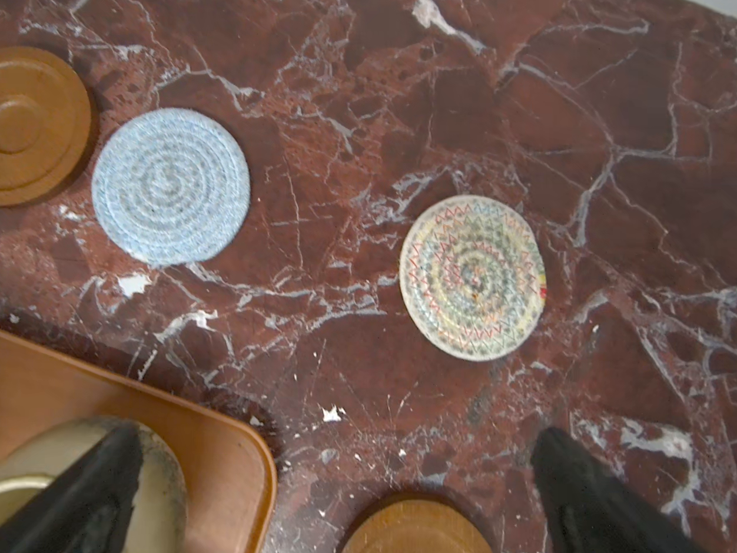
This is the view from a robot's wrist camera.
the blue-grey coaster located at (171, 189) measured width	4 inches
real distance the glossy brown round wooden coaster located at (10, 120) to the blue-grey coaster located at (171, 189)	5 inches
